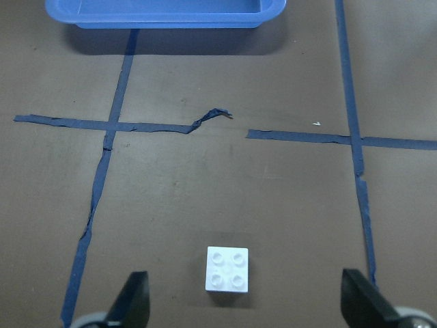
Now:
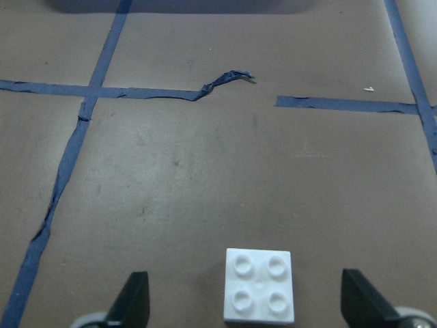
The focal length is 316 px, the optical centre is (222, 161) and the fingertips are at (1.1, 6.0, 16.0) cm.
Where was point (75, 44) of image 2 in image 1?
[95, 84]
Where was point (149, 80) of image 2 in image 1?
[153, 116]
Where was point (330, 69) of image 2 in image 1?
[289, 106]
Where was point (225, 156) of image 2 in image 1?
[209, 177]
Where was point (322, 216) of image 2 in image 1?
[274, 222]
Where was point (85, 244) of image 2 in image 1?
[116, 241]
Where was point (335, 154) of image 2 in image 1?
[287, 176]
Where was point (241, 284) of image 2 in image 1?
[216, 269]
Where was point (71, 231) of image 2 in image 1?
[105, 233]
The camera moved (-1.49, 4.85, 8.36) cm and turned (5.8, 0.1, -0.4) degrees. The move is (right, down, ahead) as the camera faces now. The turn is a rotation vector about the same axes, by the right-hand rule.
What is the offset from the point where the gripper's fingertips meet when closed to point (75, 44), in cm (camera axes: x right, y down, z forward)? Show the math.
In image 1: (95, 84)
Lens distortion: small
Without the rotation = (95, 84) rotated by (-5.8, -0.1, 0.4) degrees = (97, 116)
Shift in y = 116 - 44 = 72 px
Pixels from centre = 116 - 161 = -45 px
Depth = (focal length * move down - pixels from centre * move ahead) / shift = (316 * 4.85 - (-45) * 8.36) / 72 = (1532.6 - (-376.2)) / 72 = 1908.8 / 72 = 26.5 cm
Right of the camera = (x - centre x) * depth / focal length = (75 - 222) * 26.5 / 316 = -12.3 cm
Down from the camera = (y - centre y) * depth / focal length = (44 - 161) * 26.5 / 316 = -9.8 cm
Offset = (right, down, depth) - fingertips = (-12.3, -9.8, 26.5) - (1.1, 6.0, 16.0) = (-13.4, -15.8, 10.5) cm
Between the fingers? no
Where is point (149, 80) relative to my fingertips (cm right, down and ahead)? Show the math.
In image 1: (153, 116)
Lens distortion: small
Without the rotation = (153, 116) rotated by (-5.8, -0.1, 0.4) degrees = (153, 148)
Shift in y = 148 - 80 = 68 px
Pixels from centre = 148 - 161 = -13 px
Depth = (focal length * move down - pixels from centre * move ahead) / shift = (316 * 4.85 - (-13) * 8.36) / 68 = (1532.6 - (-108.68)) / 68 = 1641.28 / 68 = 24.1 cm
Right of the camera = (x - centre x) * depth / focal length = (149 - 222) * 24.1 / 316 = -5.6 cm
Down from the camera = (y - centre y) * depth / focal length = (80 - 161) * 24.1 / 316 = -6.2 cm
Offset = (right, down, depth) - fingertips = (-5.6, -6.2, 24.1) - (1.1, 6.0, 16.0) = (-6.7, -12.2, 8.1) cm
Between the fingers? no
